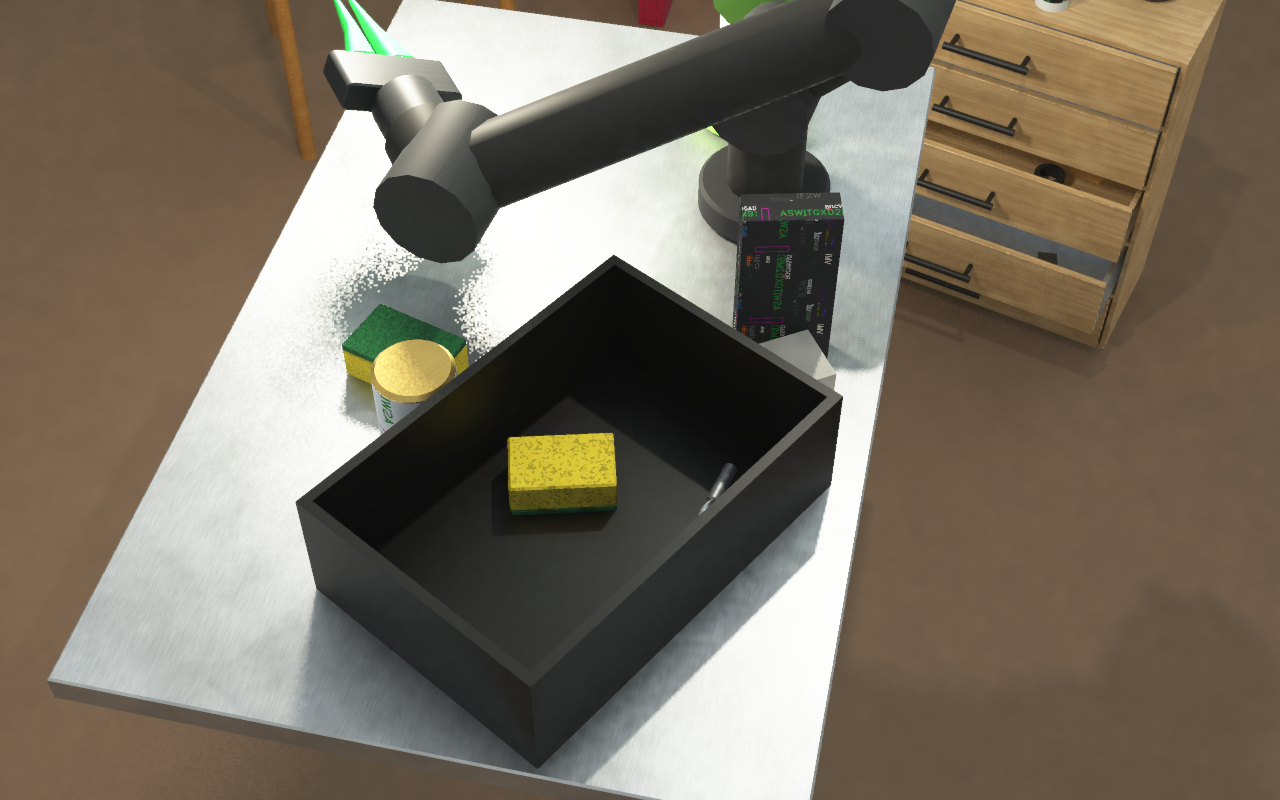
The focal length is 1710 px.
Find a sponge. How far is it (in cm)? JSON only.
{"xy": [562, 474], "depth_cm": 148.8}
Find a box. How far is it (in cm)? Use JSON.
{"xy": [787, 265], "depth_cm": 152.5}
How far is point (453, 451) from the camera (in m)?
1.497
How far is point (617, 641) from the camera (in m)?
1.336
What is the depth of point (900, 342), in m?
2.774
